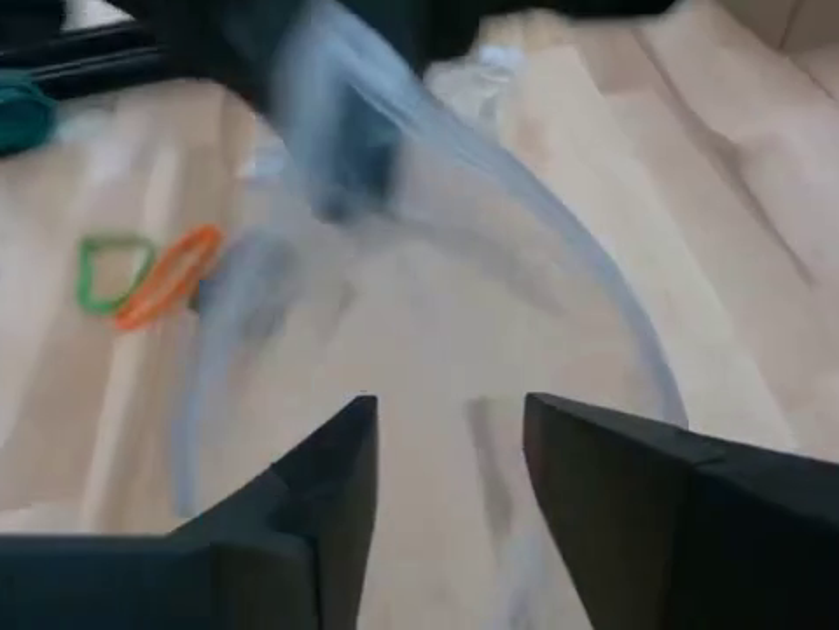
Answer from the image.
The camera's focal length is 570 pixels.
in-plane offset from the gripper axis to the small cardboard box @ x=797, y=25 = Right by 0.248m; up by 0.106m
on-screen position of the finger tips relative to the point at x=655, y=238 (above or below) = Below
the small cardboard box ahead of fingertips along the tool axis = 0.311m
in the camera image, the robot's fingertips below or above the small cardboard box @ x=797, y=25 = Below
